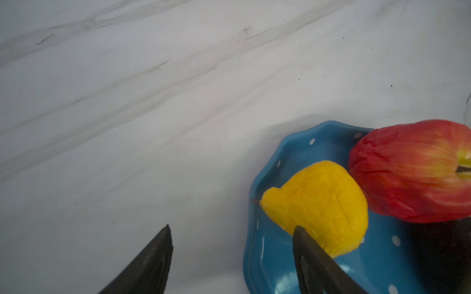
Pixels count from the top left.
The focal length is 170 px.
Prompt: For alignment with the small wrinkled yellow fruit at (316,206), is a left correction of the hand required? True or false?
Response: False.

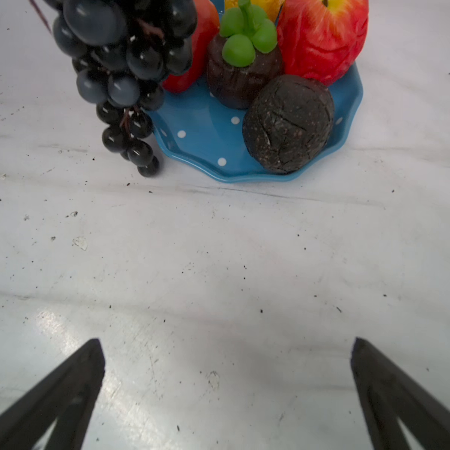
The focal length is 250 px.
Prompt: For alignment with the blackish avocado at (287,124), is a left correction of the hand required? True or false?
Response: False.

